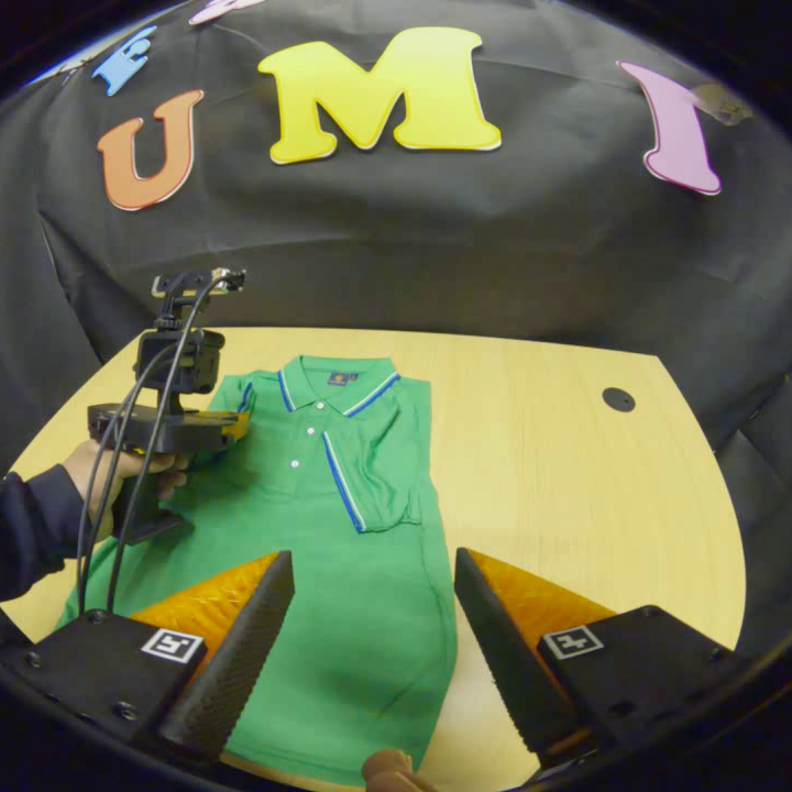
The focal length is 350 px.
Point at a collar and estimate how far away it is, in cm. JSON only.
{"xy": [306, 388], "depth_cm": 49.6}
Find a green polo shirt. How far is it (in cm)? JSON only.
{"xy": [316, 491], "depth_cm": 36.4}
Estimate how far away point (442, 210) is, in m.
0.434
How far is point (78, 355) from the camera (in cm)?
68.8
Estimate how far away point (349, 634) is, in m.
0.240
